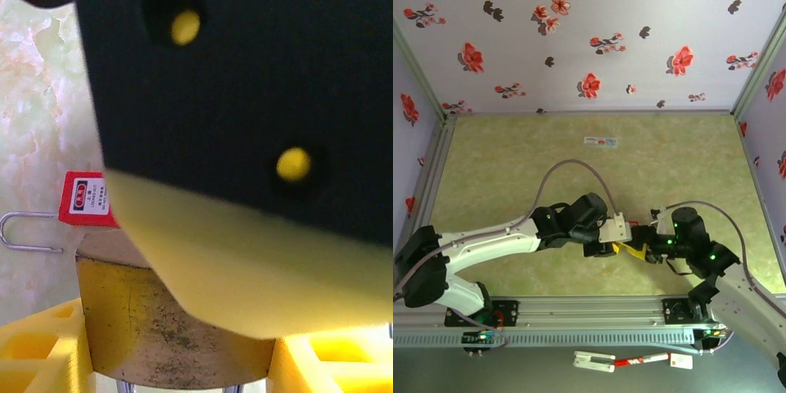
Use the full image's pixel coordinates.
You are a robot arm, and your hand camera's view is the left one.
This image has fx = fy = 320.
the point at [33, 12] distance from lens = 31 cm
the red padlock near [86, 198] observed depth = 23 cm
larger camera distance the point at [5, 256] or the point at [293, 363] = the point at [5, 256]
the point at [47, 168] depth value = 26 cm
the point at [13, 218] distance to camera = 25 cm
